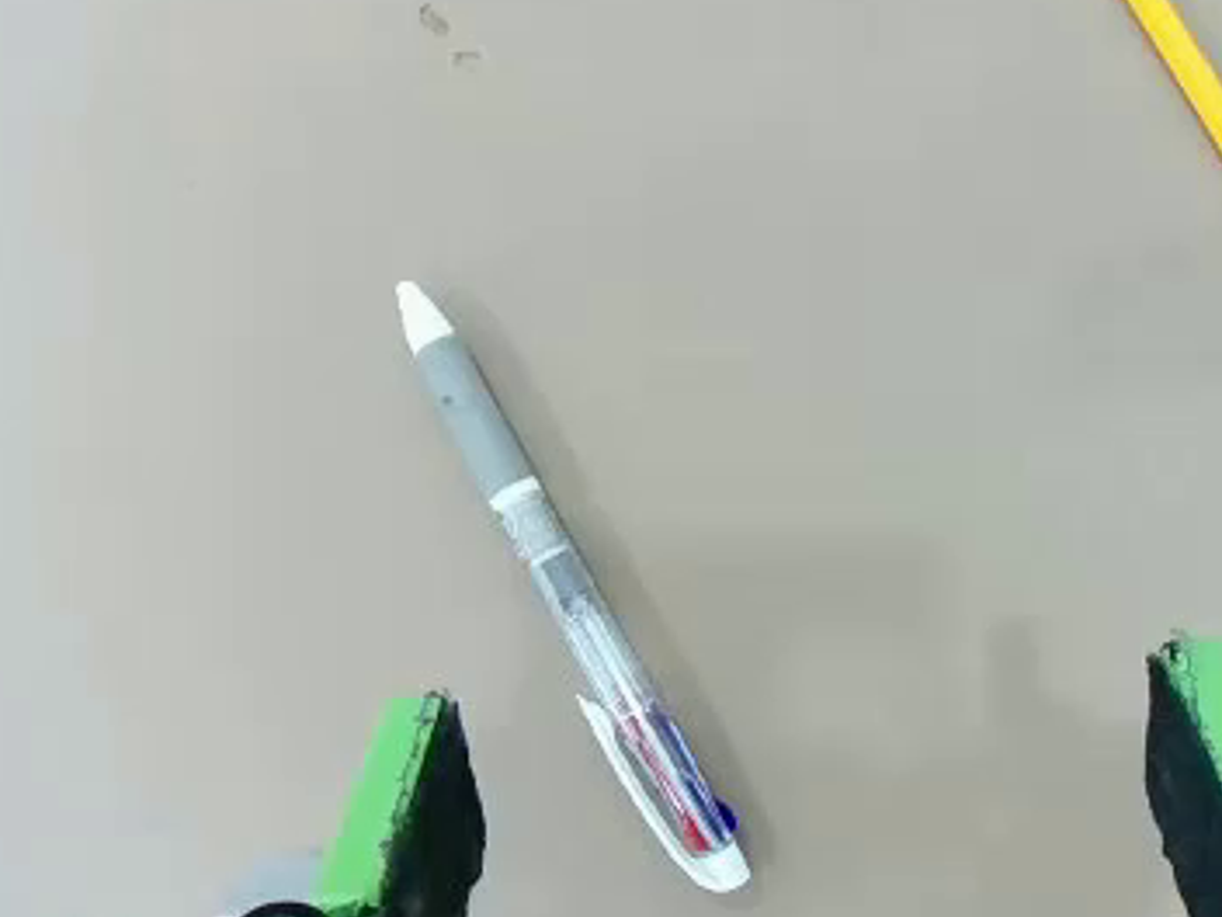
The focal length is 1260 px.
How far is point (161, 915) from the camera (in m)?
0.264
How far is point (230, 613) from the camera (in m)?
0.269
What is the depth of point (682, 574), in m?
0.254
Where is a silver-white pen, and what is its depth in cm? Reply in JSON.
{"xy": [553, 564], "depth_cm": 24.9}
